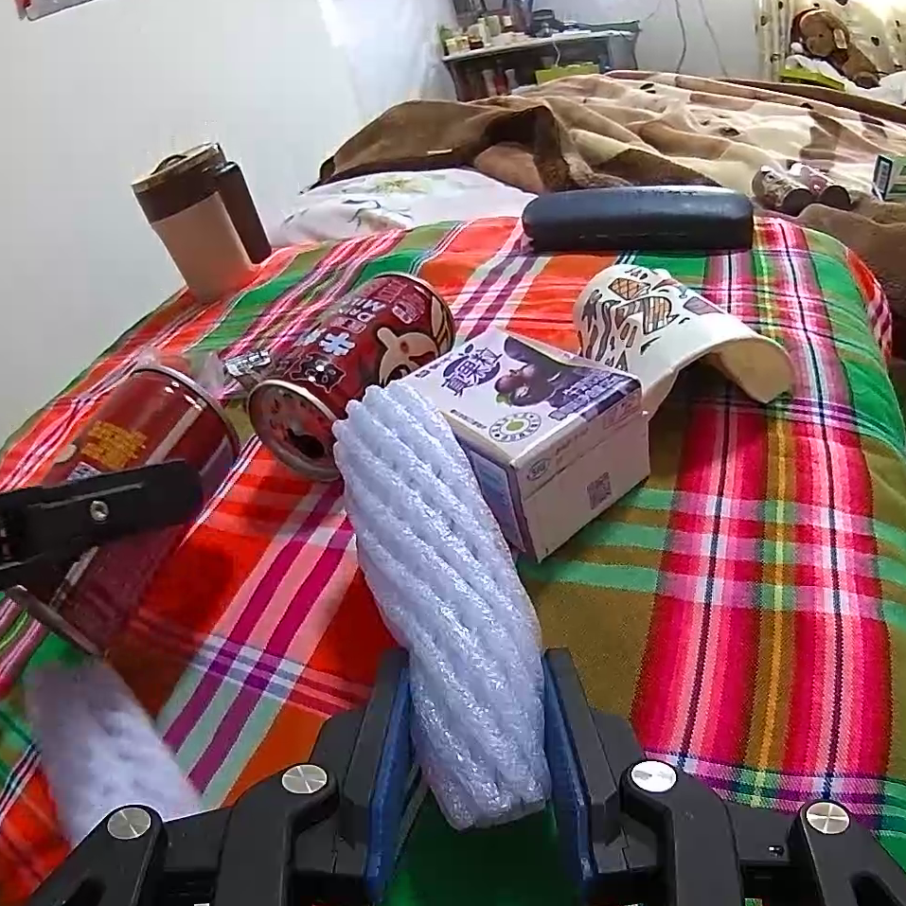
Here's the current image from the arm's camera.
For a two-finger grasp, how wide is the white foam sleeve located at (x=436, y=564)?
2.8 cm.
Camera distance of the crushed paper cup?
18.9 cm.
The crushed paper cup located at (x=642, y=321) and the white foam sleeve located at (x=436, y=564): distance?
12.5 cm.
